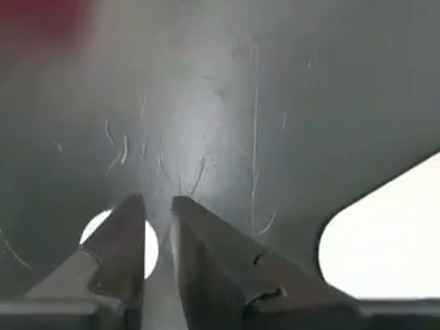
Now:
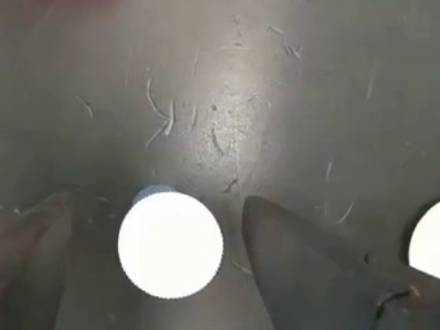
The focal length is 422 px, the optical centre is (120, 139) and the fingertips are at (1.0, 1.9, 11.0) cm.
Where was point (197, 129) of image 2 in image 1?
[147, 158]
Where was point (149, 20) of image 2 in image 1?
[107, 71]
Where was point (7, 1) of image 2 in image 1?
out of view
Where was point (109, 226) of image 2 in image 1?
[74, 240]
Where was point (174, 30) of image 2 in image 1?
[127, 79]
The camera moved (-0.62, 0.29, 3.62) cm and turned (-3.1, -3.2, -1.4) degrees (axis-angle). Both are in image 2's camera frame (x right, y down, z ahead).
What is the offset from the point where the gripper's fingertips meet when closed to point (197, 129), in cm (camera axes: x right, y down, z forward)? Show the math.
In image 1: (147, 158)
Lens distortion: small
Without the rotation = (147, 158) rotated by (3.1, 3.2, 1.4) degrees = (171, 136)
Disparity in x = 171 - 197 = -26 px
Pixels from centre = 171 - 120 = 51 px
Depth = (focal length * move right - pixels from centre * move ahead) / disparity = (422 * (-0.62) - 51 * 3.62) / (-26) = (-261.64 - 184.62) / (-26) = -446.26 / (-26) = 17.2 cm
Right of the camera = (x - centre x) * depth / focal length = (197 - 120) * 17.2 / 422 = 3.1 cm
Down from the camera = (y - centre y) * depth / focal length = (129 - 139) * 17.2 / 422 = -0.4 cm
From the fingertips = (right, down, depth) - fingertips = (3.1, -0.4, 17.2) - (1.0, 1.9, 11.0) = (2.1, -2.3, 6.2) cm
If I closed now, would that point be between the fingertips? no
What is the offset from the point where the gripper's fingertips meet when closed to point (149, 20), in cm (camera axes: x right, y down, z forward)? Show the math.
In image 1: (107, 71)
Lens distortion: small
Without the rotation = (107, 71) rotated by (3.1, 3.2, 1.4) degrees = (133, 47)
Disparity in y = 47 - 20 = 27 px
Pixels from centre = 47 - 139 = -92 px
Depth = (focal length * move down - pixels from centre * move ahead) / disparity = (422 * 0.29 - (-92) * 3.62) / 27 = (122.38 - (-333.04)) / 27 = 455.42 / 27 = 16.9 cm
Right of the camera = (x - centre x) * depth / focal length = (149 - 120) * 16.9 / 422 = 1.2 cm
Down from the camera = (y - centre y) * depth / focal length = (20 - 139) * 16.9 / 422 = -4.8 cm
From the fingertips = (right, down, depth) - fingertips = (1.2, -4.8, 16.9) - (1.0, 1.9, 11.0) = (0.2, -6.7, 5.9) cm
If I closed now, would that point be between the fingertips? no
